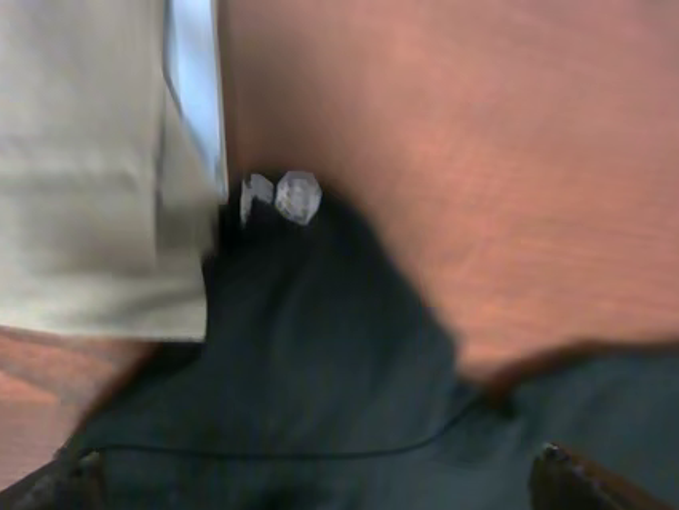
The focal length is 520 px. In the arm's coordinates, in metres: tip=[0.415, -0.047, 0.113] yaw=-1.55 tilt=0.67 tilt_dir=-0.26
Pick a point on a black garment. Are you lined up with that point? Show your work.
Black garment: at (307, 456)
Spot straight below the gripper: (254, 425)
Offset right in the picture ≈ 0.021 m
Offset up in the picture ≈ -0.012 m
Picture right, in the arm's axes = (cos(yaw), sin(yaw)) = (cos(-1.55), sin(-1.55)) = (0.021, -1.000)
Picture up, in the arm's axes = (-sin(yaw), cos(yaw)) = (1.000, 0.021)
Move = offset right · picture right + offset up · picture up = 0.021 · (0.021, -1.000) + (-0.012) · (1.000, 0.021) = (-0.012, -0.021) m
Goal = tip + move = (0.415, -0.047) + (-0.012, -0.021) = (0.403, -0.068) m
Length of the move = √((-0.012)² + (-0.021)²) = 0.024 m
Lined up (within 0.02 m)? 0.024 ≥ 0.02, so no
